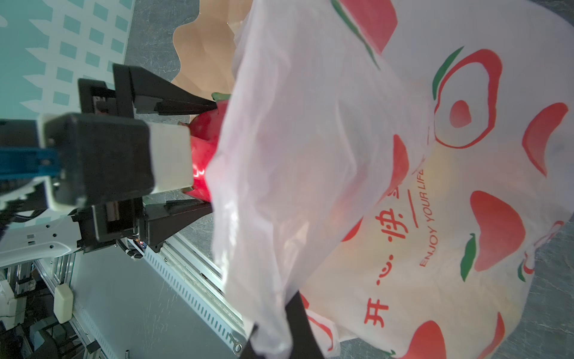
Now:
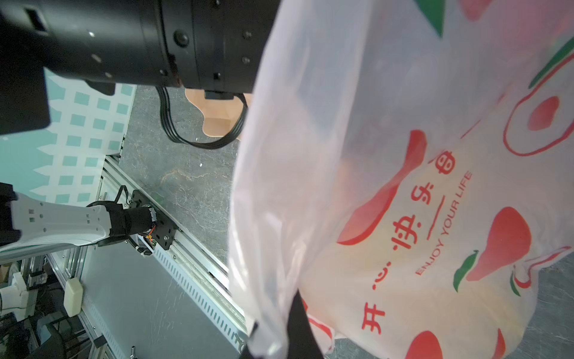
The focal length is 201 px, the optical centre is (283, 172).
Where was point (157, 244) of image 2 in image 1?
[147, 247]
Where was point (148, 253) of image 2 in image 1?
[139, 256]
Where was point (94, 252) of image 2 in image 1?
[83, 258]
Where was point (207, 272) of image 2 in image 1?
[199, 273]
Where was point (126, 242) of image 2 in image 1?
[115, 246]
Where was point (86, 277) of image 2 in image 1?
[76, 282]
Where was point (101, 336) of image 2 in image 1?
[94, 341]
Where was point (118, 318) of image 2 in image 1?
[110, 323]
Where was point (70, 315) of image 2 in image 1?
[61, 321]
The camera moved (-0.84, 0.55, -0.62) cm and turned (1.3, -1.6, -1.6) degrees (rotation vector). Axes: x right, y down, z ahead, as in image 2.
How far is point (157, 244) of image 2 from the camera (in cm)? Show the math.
In image 1: (147, 247)
Lens distortion: small
Corrected for the turn = (147, 247) rotated by (-1.3, 1.6, 1.6) degrees = (152, 247)
Parallax in x = 152 − 157 = -5 px, too small to triangulate
Depth by eye ≈ 54.2 cm
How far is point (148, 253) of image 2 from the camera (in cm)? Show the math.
In image 1: (139, 256)
Lens distortion: small
Corrected for the turn = (139, 256) rotated by (-1.3, 1.6, 1.6) degrees = (144, 256)
Parallax in x = 144 − 148 = -4 px, too small to triangulate
Depth by eye ≈ 55.6 cm
